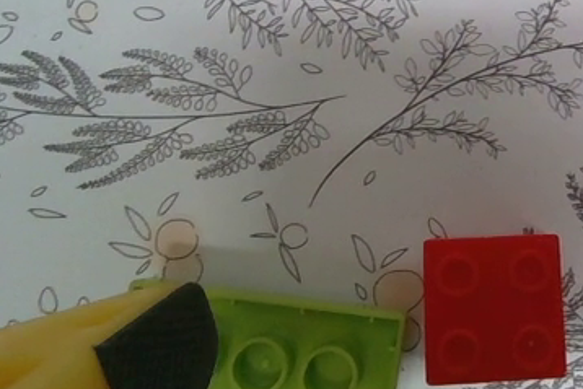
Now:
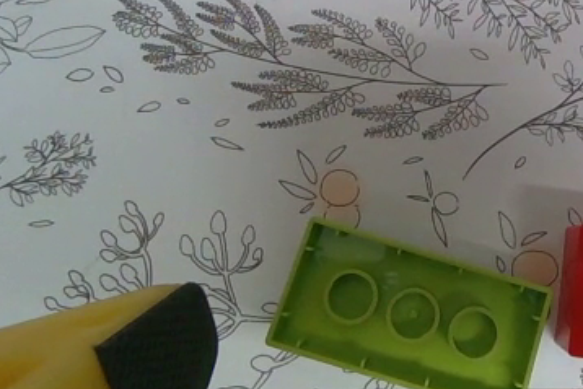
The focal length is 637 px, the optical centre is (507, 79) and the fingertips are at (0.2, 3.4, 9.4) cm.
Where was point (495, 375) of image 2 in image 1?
out of view
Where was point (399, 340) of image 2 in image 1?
out of view
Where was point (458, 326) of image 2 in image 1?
[313, 369]
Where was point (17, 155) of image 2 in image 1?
out of view
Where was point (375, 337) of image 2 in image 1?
out of view
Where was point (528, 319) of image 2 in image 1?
[384, 351]
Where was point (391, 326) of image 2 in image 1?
[235, 383]
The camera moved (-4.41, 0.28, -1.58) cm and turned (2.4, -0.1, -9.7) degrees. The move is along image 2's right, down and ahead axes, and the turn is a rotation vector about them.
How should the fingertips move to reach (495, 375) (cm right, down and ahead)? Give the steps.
In image 1: out of view, so can't triangulate
Estimated depth ≈ 15.8 cm
Right of the camera = (x - centre x) * depth / focal length = (495 - 507) * 15.8 / 637 = -0.3 cm
Down from the camera = (y - centre y) * depth / focal length = (375 - 79) * 15.8 / 637 = 7.3 cm
Offset = (right, down, depth) - fingertips = (-0.3, 7.3, 15.8) - (0.2, 3.4, 9.4) = (-0.5, 3.9, 6.4) cm
Between the fingers? no
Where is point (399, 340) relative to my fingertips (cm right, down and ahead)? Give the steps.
In image 1: out of view, so can't triangulate
Estimated depth ≈ 15.7 cm
Right of the camera = (x - centre x) * depth / focal length = (399 - 507) * 15.7 / 637 = -2.7 cm
Down from the camera = (y - centre y) * depth / focal length = (340 - 79) * 15.7 / 637 = 6.4 cm
Offset = (right, down, depth) - fingertips = (-2.7, 6.4, 15.7) - (0.2, 3.4, 9.4) = (-2.9, 3.0, 6.3) cm
Between the fingers? no
